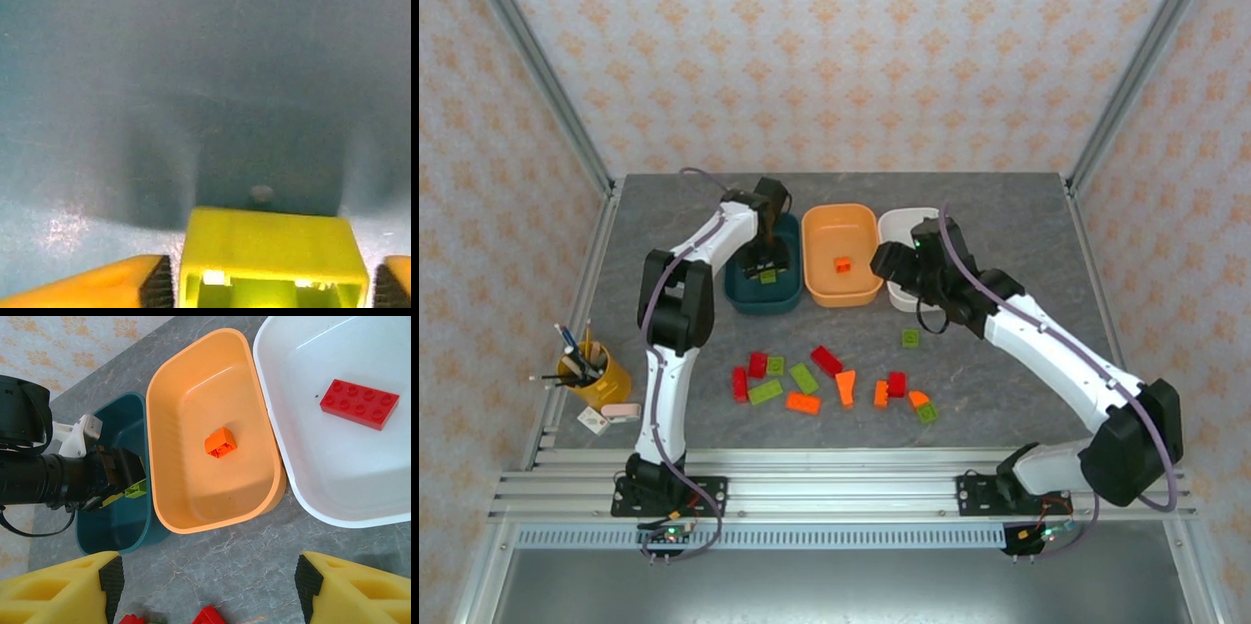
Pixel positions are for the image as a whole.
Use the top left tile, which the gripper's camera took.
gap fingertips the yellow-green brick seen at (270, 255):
1.2 centimetres
